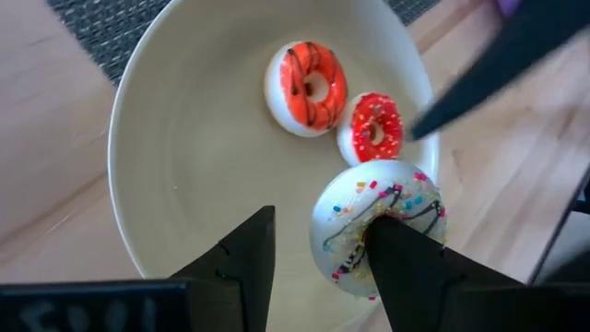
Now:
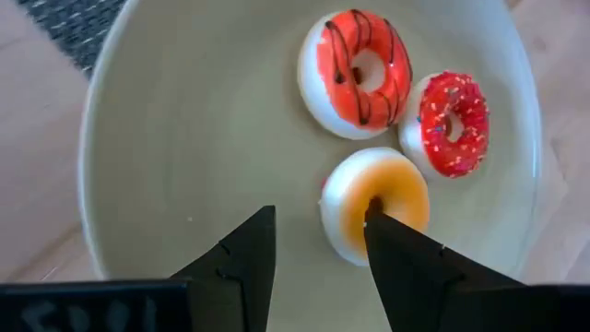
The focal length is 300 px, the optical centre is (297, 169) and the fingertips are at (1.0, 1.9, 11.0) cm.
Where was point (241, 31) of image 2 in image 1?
[224, 51]
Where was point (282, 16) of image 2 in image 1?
[255, 41]
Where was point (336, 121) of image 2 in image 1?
[291, 123]
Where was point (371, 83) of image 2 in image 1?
[317, 96]
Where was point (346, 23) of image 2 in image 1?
[302, 51]
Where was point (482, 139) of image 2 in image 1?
[396, 144]
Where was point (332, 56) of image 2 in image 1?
[291, 75]
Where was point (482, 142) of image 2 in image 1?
[396, 146]
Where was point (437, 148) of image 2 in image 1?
[363, 147]
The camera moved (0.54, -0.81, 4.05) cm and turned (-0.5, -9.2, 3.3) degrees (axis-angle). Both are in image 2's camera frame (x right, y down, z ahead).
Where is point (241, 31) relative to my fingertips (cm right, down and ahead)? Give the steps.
In image 1: (224, 51)
Lens distortion: small
Corrected for the turn = (224, 51) rotated by (0.5, 9.2, -3.3) degrees = (267, 54)
Shift in x = 267 - 241 = 26 px
Pixels from centre = 267 - 297 = -30 px
Depth = (focal length × move right - pixels from centre × move ahead) / shift = (300 × 0.54 - (-30) × 4.05) / 26 = (162 - (-121.5)) / 26 = 283.5 / 26 = 10.9 cm
Right of the camera = (x - centre x) × depth / focal length = (241 - 297) × 10.9 / 300 = -2.0 cm
Down from the camera = (y - centre y) × depth / focal length = (31 - 169) × 10.9 / 300 = -5.0 cm
Offset = (right, down, depth) - fingertips = (-2.0, -5.0, 10.9) - (1.0, 1.9, 11.0) = (-3.0, -6.9, -0.1) cm
Between the fingers? no
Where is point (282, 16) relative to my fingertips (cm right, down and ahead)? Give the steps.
In image 1: (255, 41)
Lens distortion: small
Corrected for the turn = (255, 41) rotated by (0.5, 9.2, -3.3) degrees = (296, 41)
Shift in y = 41 - 16 = 25 px
Pixels from centre = 41 - 169 = -128 px
Depth = (focal length × move down - pixels from centre × move ahead) / shift = (300 × (-0.81) - (-128) × 4.05) / 25 = (-243 - (-518.4)) / 25 = 275.4 / 25 = 11.0 cm
Right of the camera = (x - centre x) × depth / focal length = (282 - 297) × 11.0 / 300 = -0.6 cm
Down from the camera = (y - centre y) × depth / focal length = (16 - 169) × 11.0 / 300 = -5.6 cm
Offset = (right, down, depth) - fingertips = (-0.6, -5.6, 11.0) - (1.0, 1.9, 11.0) = (-1.6, -7.5, 0.0) cm
Between the fingers? no
